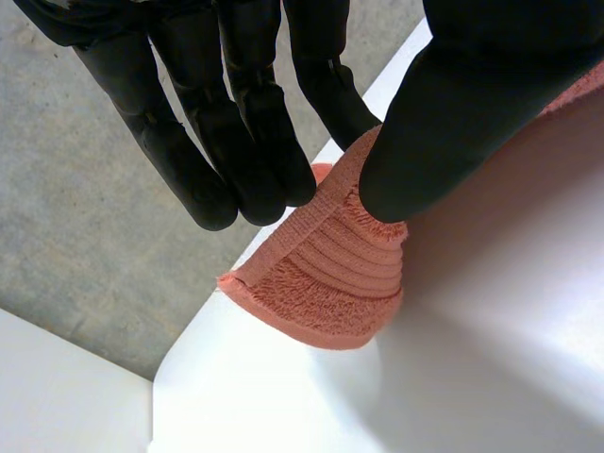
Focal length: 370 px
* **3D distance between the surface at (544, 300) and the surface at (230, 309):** 0.407 meters
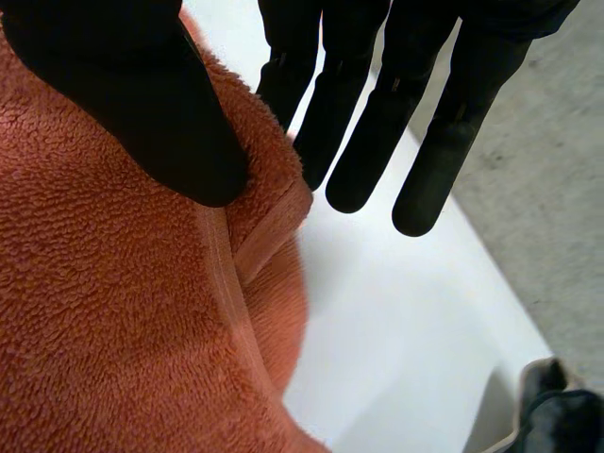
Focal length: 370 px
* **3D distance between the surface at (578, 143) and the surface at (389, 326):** 0.366 meters
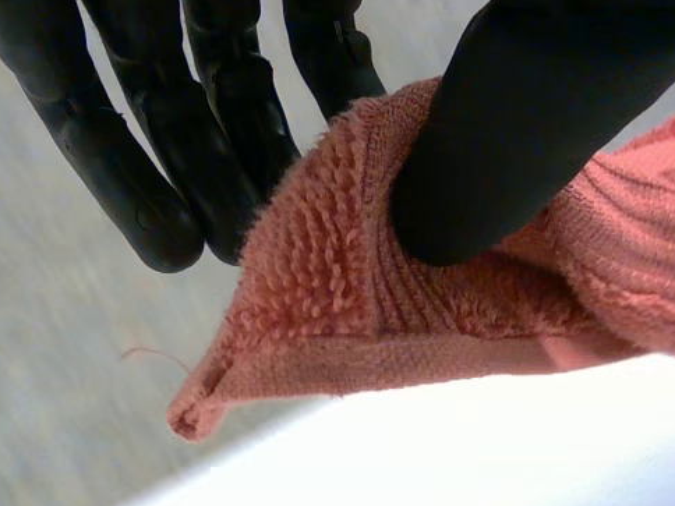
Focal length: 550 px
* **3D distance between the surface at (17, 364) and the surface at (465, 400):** 0.415 meters
